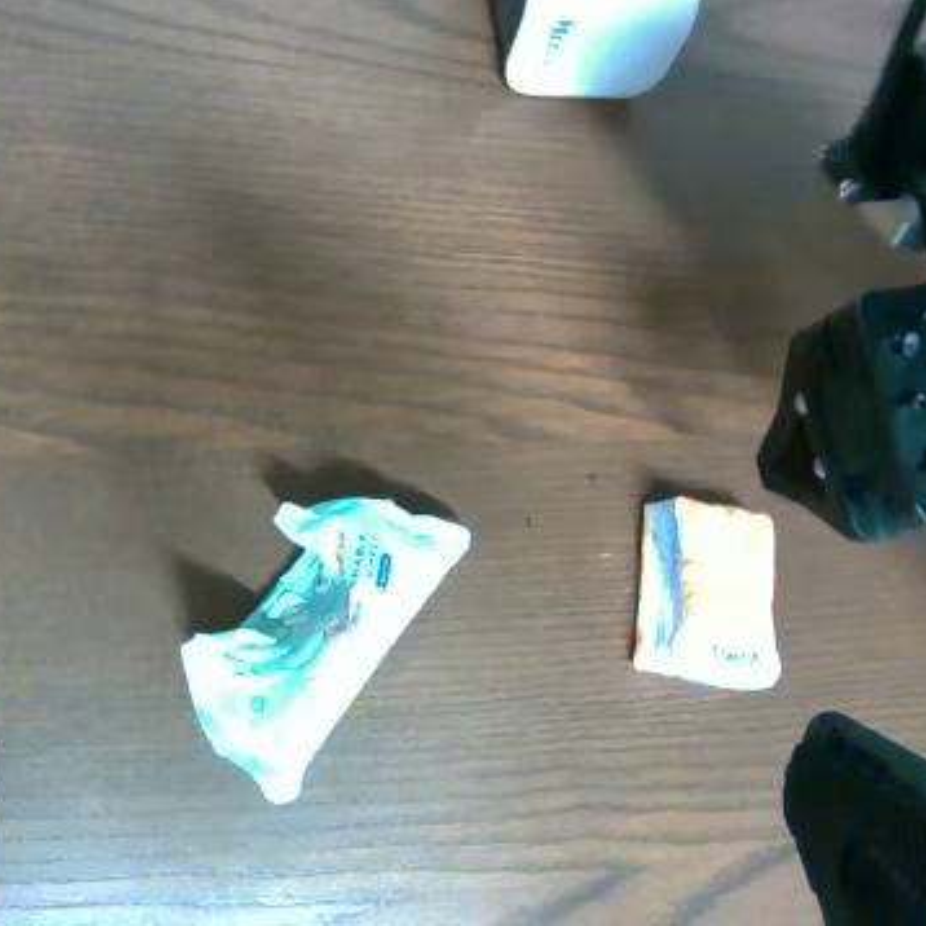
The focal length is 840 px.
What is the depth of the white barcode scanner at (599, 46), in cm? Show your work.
True span ≈ 8.9 cm
Edges: (500, 46), (678, 46)
Span in pixels = 678 - 500 = 178 px
Distance from the camera = focal length * true span / span in pixels = 840 * 8.9 / 178 = 42.0 cm
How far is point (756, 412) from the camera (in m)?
0.41
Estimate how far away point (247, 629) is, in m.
0.30
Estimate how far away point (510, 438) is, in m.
0.38
